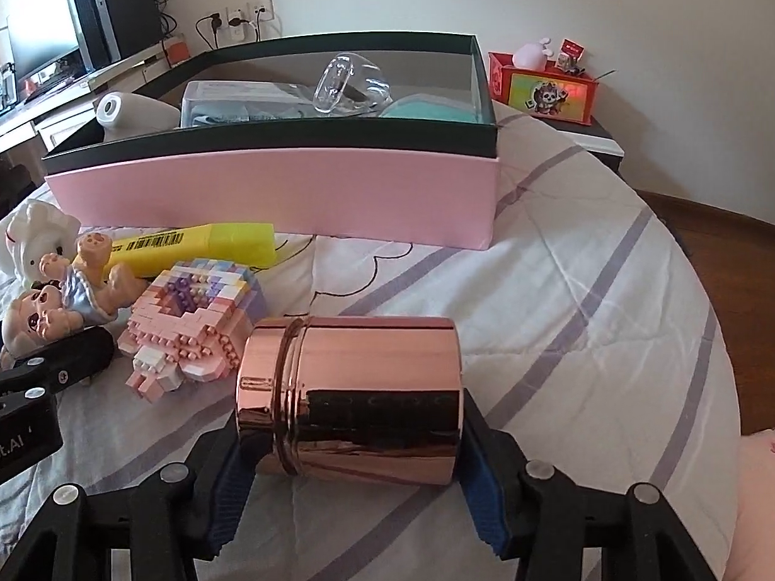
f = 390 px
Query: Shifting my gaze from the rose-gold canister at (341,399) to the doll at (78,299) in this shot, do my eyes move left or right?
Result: Left
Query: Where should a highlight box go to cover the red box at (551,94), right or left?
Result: Right
